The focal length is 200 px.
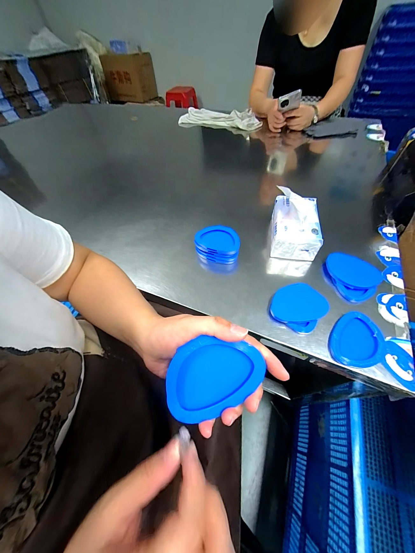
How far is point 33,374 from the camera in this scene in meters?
0.159

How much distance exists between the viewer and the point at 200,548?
114mm

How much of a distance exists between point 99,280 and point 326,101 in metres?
1.114

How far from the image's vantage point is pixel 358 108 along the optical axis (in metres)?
1.681

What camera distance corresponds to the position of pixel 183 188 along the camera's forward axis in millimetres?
1627

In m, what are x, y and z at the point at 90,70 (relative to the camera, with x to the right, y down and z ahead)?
(-1.055, -1.856, 1.791)

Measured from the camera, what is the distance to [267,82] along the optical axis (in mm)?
938

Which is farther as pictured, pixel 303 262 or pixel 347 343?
pixel 303 262

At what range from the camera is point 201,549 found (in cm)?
11.4

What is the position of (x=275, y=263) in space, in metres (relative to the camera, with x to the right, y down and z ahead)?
(0.153, -0.030, 0.450)

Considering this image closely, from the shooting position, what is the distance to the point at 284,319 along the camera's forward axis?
1.129 feet

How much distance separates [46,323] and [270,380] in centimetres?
73.2

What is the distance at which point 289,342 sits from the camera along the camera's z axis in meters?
0.334

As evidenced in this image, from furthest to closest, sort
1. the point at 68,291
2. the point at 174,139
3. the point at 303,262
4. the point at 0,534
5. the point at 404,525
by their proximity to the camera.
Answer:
the point at 174,139 → the point at 404,525 → the point at 303,262 → the point at 68,291 → the point at 0,534

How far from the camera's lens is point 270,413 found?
0.860 m

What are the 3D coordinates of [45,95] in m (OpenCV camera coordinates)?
(-1.356, -1.519, 1.671)

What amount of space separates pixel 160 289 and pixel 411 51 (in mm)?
2126

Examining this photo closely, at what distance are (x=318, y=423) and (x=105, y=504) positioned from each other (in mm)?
748

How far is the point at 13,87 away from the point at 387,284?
260.8 centimetres

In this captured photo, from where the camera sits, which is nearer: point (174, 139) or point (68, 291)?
point (68, 291)

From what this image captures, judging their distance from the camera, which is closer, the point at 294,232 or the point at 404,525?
the point at 294,232

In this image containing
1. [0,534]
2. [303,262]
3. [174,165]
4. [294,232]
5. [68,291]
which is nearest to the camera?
[0,534]

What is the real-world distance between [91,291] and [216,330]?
19.0cm
